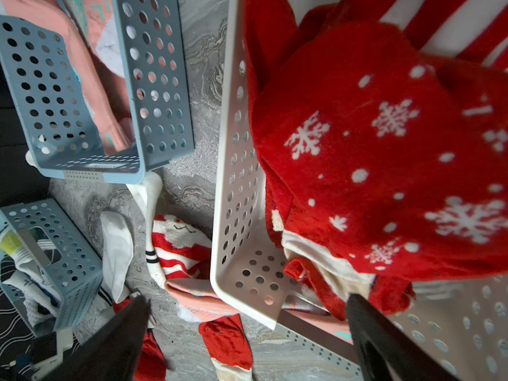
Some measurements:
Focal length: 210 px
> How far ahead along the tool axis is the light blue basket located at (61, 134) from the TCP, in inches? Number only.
9.1
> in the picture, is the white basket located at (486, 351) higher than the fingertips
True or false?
False
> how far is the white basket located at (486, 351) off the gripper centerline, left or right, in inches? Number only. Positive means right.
+6.4
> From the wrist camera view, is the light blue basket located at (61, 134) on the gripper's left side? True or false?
True
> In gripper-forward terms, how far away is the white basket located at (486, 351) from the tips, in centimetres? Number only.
2.2
